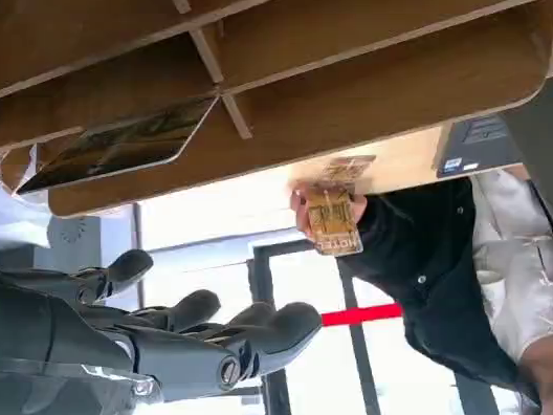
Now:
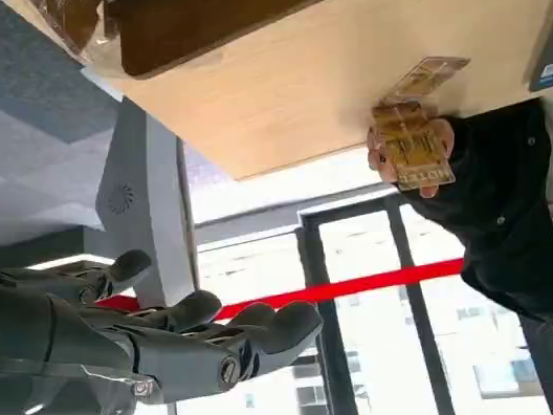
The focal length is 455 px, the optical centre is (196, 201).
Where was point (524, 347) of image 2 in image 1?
[454, 385]
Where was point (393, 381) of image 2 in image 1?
out of view
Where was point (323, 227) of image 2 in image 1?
[273, 260]
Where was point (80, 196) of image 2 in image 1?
[32, 216]
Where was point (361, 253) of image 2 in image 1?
[310, 286]
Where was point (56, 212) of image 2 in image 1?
[7, 228]
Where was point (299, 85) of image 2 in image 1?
hidden
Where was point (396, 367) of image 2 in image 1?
[335, 401]
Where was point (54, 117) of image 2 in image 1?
hidden
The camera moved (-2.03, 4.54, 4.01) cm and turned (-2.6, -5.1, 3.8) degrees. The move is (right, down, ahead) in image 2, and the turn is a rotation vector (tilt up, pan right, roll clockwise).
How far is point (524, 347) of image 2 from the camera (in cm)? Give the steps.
Same point in image 1: (454, 385)
Lens distortion: small
Without the rotation = (454, 385) rotated by (2.6, 5.1, -3.8) degrees = (517, 352)
Shift in x = 517 - 524 = -7 px, too small to triangulate
Estimated depth: about 264.3 cm
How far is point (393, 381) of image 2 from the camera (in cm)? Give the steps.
Same point in image 1: out of view, so can't triangulate
Estimated depth: about 291.1 cm
